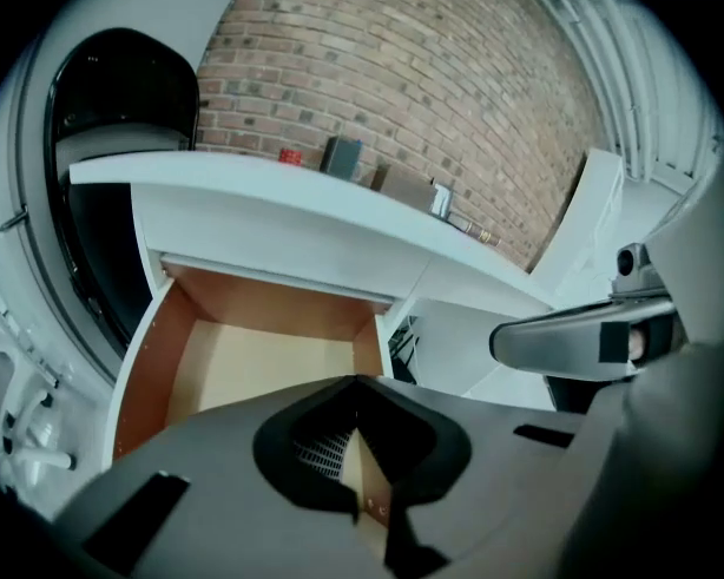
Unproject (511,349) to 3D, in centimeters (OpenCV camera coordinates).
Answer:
(8.4, 3.4, 8.2)

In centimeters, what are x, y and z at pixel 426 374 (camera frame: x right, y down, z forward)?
(32.2, 42.6, 82.3)

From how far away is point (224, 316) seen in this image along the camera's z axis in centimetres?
22.4

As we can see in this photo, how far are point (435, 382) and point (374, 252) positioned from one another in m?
0.825

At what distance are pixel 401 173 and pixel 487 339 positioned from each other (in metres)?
0.632

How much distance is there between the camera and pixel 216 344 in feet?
0.720

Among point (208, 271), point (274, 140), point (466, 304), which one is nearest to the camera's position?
point (208, 271)

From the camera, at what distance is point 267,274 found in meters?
0.178

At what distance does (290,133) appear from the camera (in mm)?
454

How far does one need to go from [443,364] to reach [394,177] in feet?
2.539

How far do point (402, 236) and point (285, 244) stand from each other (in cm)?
10.1

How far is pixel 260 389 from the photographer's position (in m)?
0.215

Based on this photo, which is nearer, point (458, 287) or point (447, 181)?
point (458, 287)

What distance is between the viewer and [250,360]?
232 mm

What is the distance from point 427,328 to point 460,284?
2.320 feet

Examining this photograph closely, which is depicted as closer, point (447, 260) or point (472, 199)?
point (447, 260)

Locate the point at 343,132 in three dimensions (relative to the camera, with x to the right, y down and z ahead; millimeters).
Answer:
(-60, -538, 490)

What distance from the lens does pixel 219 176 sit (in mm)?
60

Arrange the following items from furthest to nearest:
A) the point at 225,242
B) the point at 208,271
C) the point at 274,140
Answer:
the point at 274,140
the point at 208,271
the point at 225,242

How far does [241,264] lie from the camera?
146mm

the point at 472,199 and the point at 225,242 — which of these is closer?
the point at 225,242

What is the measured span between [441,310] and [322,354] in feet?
2.219

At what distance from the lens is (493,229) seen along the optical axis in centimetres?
86.3
